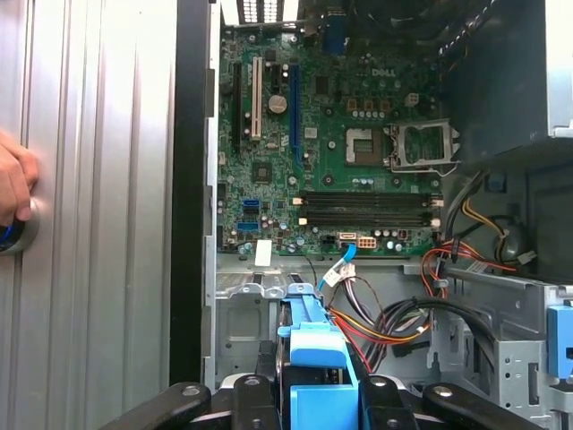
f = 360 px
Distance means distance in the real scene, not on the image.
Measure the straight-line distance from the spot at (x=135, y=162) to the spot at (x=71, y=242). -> About 11.2 cm.
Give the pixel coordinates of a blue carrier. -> (x=313, y=345)
